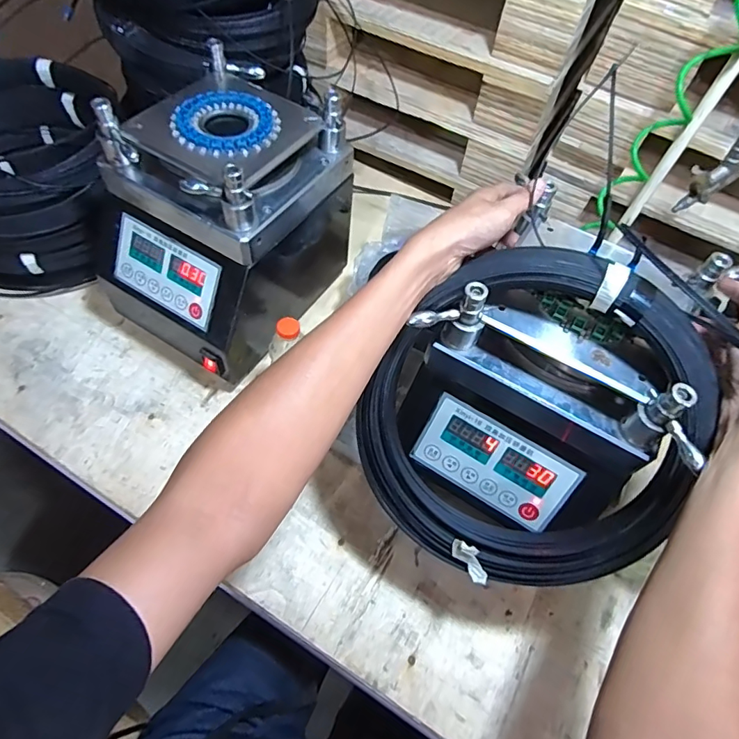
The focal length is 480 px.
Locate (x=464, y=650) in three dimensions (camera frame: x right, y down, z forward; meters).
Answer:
(0.104, 0.307, 0.528)

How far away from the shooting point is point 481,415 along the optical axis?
1.575 ft

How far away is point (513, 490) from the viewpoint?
48.7 cm

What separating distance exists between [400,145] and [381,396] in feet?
2.569

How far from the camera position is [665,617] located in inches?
12.13

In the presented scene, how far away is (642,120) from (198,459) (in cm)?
84.0

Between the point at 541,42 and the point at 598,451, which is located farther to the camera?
the point at 541,42

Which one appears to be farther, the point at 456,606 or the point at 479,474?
the point at 456,606

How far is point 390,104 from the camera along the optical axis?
0.990 m

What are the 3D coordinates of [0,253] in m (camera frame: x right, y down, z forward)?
(-0.521, -0.163, 0.680)

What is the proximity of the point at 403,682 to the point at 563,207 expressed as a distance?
2.682ft

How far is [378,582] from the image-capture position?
557mm

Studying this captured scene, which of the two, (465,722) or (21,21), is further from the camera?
(21,21)

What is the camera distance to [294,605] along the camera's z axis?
53.7 cm

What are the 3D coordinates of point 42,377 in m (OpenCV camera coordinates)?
(-0.446, 0.011, 0.658)

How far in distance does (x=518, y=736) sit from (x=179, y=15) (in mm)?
1006

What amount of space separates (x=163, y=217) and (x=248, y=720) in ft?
1.819

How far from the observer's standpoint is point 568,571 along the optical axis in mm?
431

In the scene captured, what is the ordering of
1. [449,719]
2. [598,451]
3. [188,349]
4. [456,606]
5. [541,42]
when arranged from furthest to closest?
[541,42] → [188,349] → [456,606] → [449,719] → [598,451]

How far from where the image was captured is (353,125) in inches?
41.69

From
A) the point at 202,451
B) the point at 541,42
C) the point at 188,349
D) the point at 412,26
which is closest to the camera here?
the point at 202,451

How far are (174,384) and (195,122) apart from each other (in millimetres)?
335

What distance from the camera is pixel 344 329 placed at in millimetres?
360
